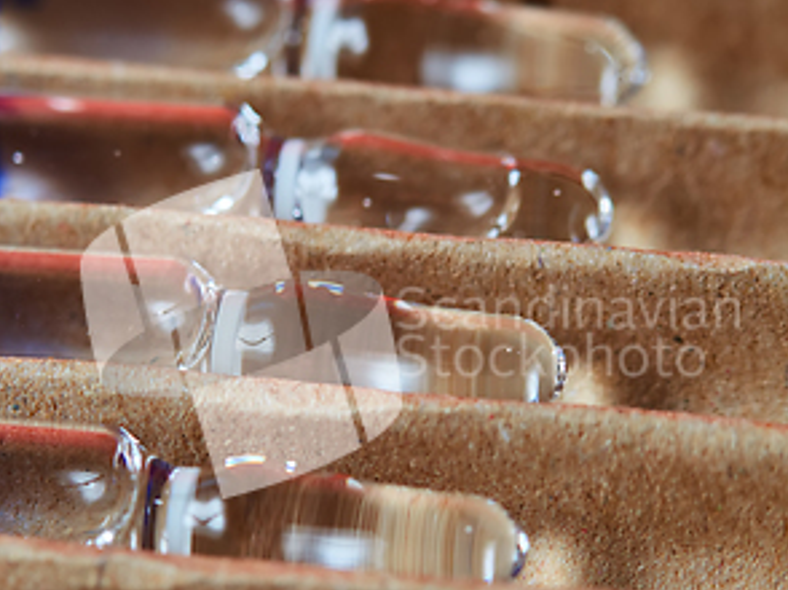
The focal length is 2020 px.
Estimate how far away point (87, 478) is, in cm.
12.9
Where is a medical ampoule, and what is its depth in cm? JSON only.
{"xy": [339, 524], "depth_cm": 12.8}
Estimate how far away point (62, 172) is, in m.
0.145
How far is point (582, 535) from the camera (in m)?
0.133
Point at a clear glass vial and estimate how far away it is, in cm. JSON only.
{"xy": [465, 44], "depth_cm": 15.3}
